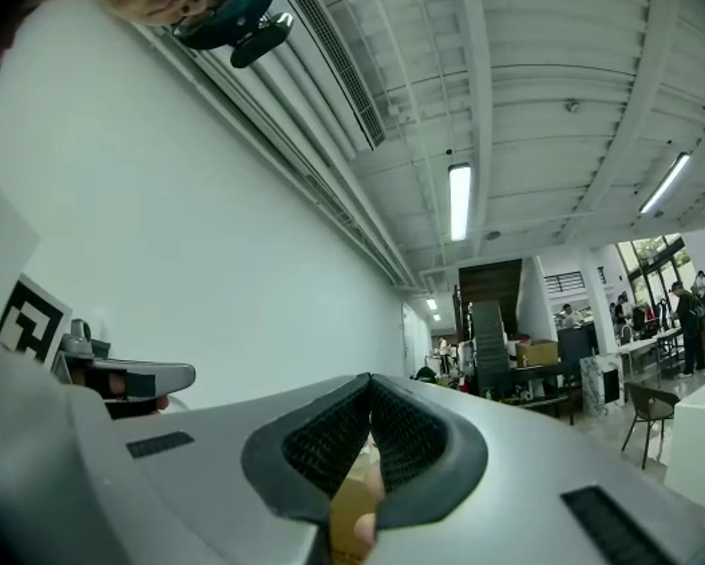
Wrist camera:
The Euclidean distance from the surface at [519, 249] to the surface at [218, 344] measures 12.9 ft.
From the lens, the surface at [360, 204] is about 6.2 ft away.
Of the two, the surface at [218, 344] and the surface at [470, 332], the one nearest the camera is the surface at [218, 344].
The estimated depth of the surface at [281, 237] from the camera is 4.8 ft.
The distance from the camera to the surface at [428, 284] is 11.7 ft.
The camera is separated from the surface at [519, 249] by 8.7 ft.
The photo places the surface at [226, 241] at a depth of 3.4 ft.
